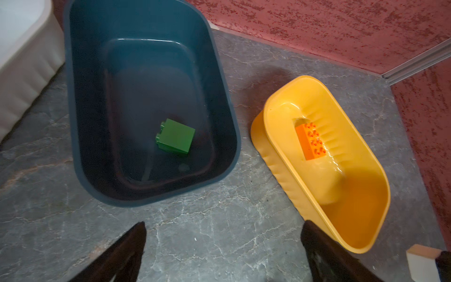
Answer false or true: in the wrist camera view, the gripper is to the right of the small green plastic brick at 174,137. true
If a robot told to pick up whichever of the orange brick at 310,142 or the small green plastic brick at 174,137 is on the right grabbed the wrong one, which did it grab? the small green plastic brick
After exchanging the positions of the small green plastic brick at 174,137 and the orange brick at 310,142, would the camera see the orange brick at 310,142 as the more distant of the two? no
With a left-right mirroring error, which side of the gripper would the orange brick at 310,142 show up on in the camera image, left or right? left
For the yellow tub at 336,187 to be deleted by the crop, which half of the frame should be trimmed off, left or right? right
